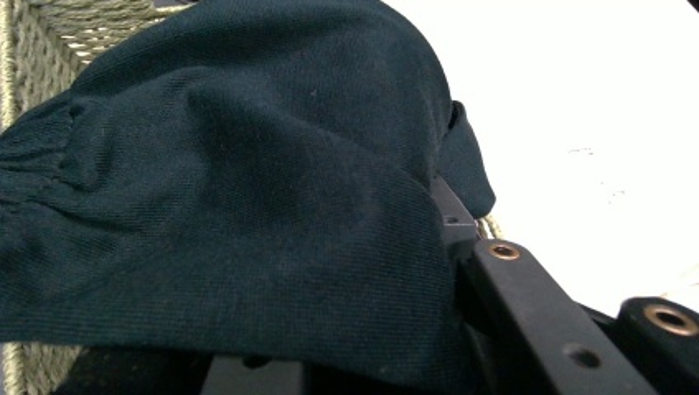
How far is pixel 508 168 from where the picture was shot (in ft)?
1.157

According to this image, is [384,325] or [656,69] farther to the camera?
[656,69]

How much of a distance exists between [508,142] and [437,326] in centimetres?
34.8

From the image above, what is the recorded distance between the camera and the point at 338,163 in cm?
7.7

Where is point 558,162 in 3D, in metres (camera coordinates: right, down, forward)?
(0.215, -0.037, 0.367)

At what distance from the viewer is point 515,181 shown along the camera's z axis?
35.1 centimetres

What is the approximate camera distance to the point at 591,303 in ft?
1.046

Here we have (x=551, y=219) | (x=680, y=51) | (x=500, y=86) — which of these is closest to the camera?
(x=551, y=219)

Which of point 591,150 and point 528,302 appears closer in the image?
point 528,302

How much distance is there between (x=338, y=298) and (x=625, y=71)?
532mm

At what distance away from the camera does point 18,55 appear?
0.241 metres

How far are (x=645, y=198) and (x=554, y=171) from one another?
0.339 feet

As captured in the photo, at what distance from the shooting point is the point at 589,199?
34.8 centimetres

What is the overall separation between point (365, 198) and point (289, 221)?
0.016 m

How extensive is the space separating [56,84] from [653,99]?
0.607 meters

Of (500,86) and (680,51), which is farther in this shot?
(680,51)

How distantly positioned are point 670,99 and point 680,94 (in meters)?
0.018

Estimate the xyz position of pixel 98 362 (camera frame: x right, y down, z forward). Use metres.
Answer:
(-0.039, 0.026, 0.056)

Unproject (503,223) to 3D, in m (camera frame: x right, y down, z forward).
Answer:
(0.146, 0.024, 0.340)

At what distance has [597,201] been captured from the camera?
346 millimetres

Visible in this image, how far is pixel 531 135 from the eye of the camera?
378mm

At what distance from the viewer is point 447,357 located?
66 mm

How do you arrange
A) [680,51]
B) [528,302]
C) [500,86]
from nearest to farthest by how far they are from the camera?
[528,302] < [500,86] < [680,51]
